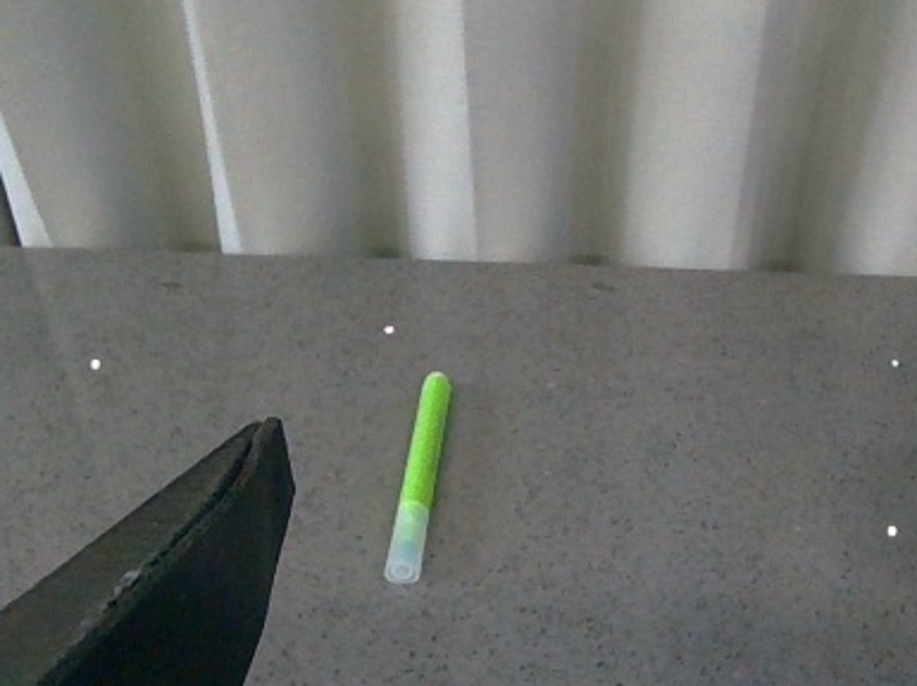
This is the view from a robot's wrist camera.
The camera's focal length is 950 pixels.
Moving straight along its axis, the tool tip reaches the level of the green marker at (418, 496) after 26 cm.
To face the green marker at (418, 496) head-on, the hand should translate 9 cm to the left and 26 cm down.
